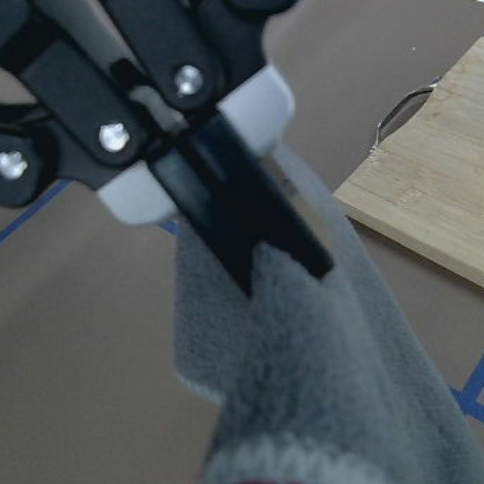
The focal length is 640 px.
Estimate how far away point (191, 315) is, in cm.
17.7
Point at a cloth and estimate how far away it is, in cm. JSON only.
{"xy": [324, 410], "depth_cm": 10.6}
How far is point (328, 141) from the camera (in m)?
0.58
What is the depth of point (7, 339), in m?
0.51
